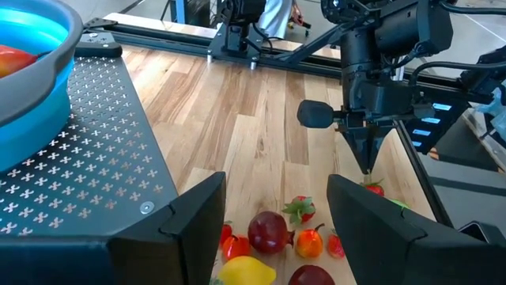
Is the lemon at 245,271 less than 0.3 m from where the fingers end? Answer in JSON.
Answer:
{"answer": true}
